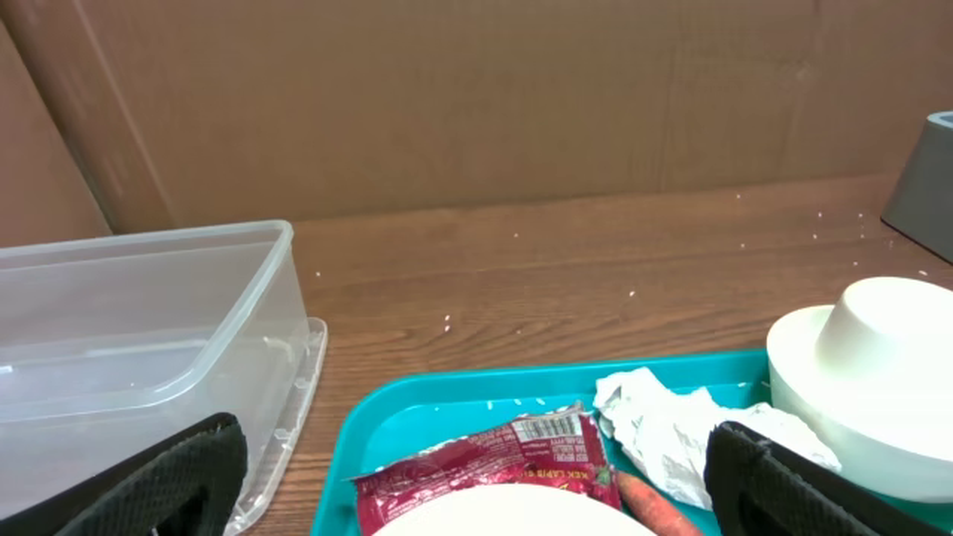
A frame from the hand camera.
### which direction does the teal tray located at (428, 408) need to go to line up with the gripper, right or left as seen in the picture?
right

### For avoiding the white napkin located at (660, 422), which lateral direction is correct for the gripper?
left

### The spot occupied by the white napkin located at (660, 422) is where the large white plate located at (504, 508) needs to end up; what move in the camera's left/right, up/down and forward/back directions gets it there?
8 cm right; 3 cm up; 3 cm forward

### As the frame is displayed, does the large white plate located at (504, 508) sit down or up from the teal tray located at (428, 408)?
down

